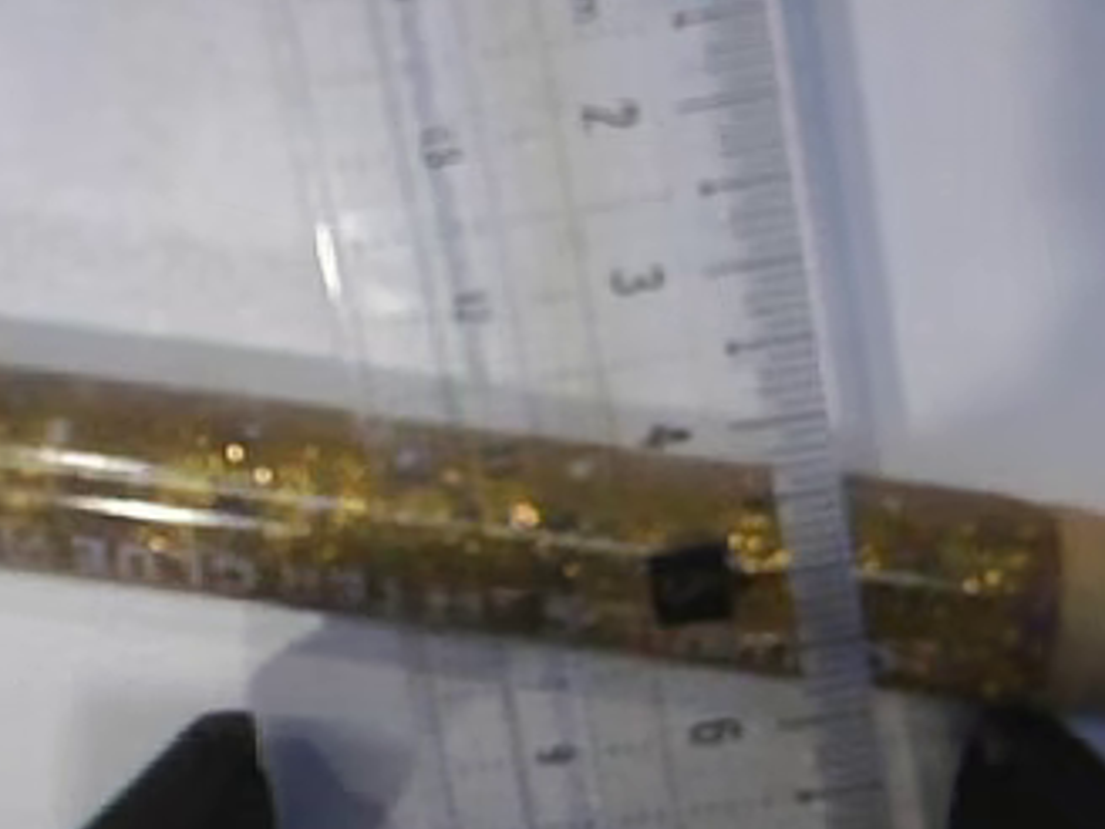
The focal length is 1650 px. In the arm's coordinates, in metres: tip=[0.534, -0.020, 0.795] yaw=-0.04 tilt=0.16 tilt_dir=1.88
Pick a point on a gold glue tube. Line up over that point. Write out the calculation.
Gold glue tube: at (436, 527)
Spot straight below the gripper: (604, 751)
Gap right in the picture ≈ -0.011 m
Gap up in the picture ≈ 0.021 m
Picture right, in the arm's axes = (cos(yaw), sin(yaw)) = (cos(-0.04), sin(-0.04)) = (0.999, -0.040)
Picture up, in the arm's axes = (-sin(yaw), cos(yaw)) = (0.040, 0.999)
Move = gap right × picture right + gap up × picture up = -0.011 × (0.999, -0.040) + 0.021 × (0.040, 0.999) = (-0.010, 0.021) m
Goal = tip + move = (0.534, -0.020) + (-0.010, 0.021) = (0.524, 0.001) m
Distance to move = √((-0.010)² + 0.021²) = 0.023 m
Already lined up (within 0.02 m)? 0.023 ≥ 0.02, so no
